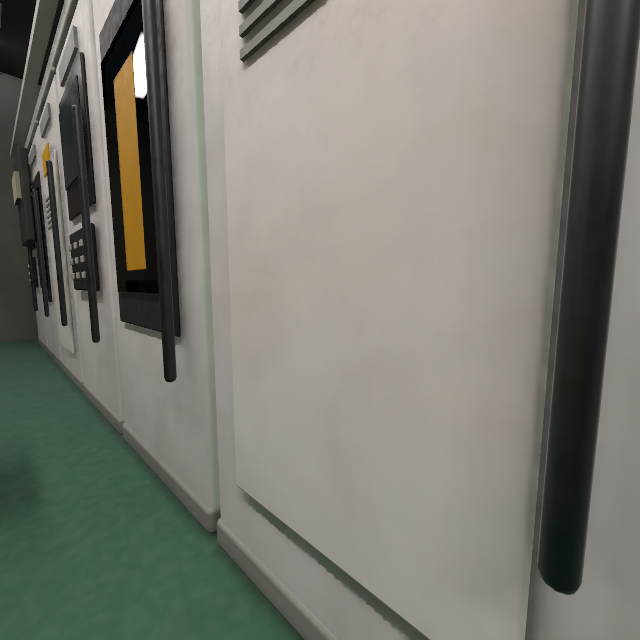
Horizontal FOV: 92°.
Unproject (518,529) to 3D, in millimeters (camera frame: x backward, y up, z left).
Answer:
(-406, -274, -260)

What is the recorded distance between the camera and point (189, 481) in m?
1.201

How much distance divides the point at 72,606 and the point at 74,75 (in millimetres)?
2520

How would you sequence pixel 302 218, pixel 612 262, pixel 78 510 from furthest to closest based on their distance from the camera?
pixel 78 510
pixel 302 218
pixel 612 262

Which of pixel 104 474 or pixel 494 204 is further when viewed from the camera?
pixel 104 474

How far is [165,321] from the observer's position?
1.039 metres

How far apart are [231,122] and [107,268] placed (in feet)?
4.581

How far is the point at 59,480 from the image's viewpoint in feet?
4.653

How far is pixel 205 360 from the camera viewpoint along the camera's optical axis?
1.044m

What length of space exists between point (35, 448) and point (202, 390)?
139.6cm

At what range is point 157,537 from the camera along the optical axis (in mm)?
1098

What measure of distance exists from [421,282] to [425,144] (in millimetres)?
197

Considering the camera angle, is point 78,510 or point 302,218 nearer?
point 302,218

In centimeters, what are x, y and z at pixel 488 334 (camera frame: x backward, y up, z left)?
(-41.1, -1.9, -22.3)

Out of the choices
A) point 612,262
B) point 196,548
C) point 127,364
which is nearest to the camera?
point 612,262

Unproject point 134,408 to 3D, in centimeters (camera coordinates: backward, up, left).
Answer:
(-161.7, -46.1, 96.7)

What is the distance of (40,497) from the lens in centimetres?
130.5

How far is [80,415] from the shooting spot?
2.123 meters

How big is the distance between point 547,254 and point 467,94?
233mm

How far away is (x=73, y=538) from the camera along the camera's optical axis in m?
1.094

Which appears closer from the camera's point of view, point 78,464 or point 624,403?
point 624,403

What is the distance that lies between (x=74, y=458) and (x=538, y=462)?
2.028 meters

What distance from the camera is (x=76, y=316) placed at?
251.1 centimetres
